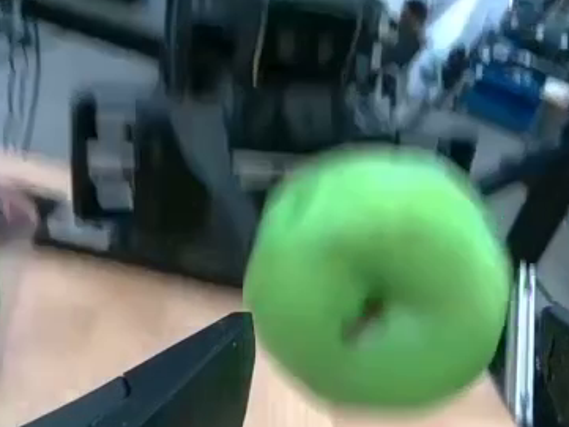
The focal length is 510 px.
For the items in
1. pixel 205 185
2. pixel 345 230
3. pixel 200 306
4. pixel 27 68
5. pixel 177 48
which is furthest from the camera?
pixel 27 68

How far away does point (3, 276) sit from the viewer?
332 millimetres

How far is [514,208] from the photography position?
477 millimetres

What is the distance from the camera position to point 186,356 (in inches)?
3.28

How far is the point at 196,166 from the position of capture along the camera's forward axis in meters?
0.18

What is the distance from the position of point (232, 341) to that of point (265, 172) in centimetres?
14.5

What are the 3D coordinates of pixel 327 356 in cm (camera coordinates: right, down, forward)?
(1.1, 3.6, 12.6)

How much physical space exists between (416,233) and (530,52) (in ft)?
16.10

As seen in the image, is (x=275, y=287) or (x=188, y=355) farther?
(x=275, y=287)

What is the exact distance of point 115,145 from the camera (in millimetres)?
226

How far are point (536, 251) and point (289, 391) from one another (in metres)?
0.28

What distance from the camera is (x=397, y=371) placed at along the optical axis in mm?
123

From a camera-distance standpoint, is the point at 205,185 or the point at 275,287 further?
the point at 205,185

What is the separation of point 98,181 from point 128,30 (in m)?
0.68

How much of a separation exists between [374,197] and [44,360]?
317 mm

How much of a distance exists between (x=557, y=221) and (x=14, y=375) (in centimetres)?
46.4

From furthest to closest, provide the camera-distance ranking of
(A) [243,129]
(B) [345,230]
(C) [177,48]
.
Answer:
(C) [177,48], (A) [243,129], (B) [345,230]

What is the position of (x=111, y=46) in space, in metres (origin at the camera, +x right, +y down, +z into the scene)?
(-0.270, -0.264, 0.859)

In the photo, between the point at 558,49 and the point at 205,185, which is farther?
the point at 558,49

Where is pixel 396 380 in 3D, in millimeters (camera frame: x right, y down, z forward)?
(28, 42, 123)

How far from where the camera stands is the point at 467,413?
42.4 centimetres

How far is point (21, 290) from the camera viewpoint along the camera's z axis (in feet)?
1.36

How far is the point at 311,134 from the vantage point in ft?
0.77
